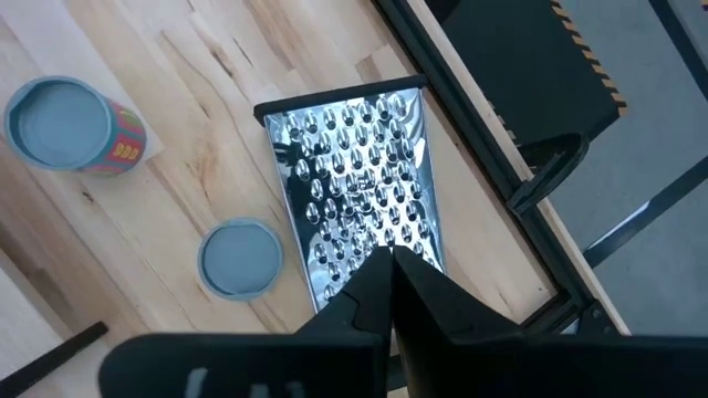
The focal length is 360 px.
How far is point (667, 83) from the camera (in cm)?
140.7
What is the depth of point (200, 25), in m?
0.315
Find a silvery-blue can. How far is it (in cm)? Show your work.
Position in the image: (74, 132)
Edges: (71, 170), (79, 81)
Size in the image = √((79 - 71)² + (170 - 81)²) = 89 px
Physical size ≈ 6.2 cm
Distance = focal length × physical size / size in the image = 360 × 6.2 / 89 = 25.1 cm
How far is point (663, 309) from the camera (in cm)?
137.7
